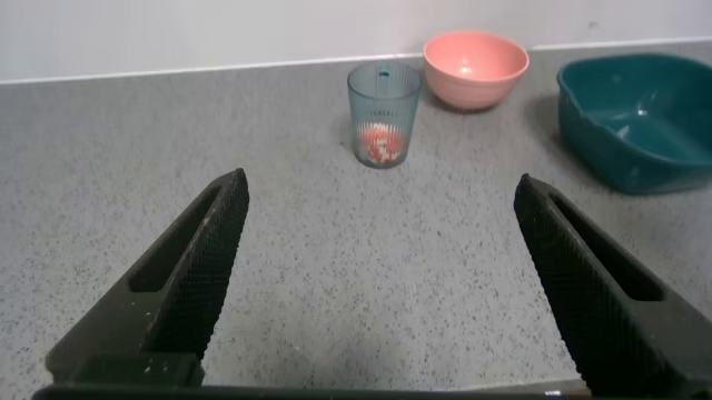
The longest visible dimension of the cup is 0.130 m.
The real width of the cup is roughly 0.075 m.
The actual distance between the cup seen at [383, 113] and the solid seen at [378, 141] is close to 0.040 m.
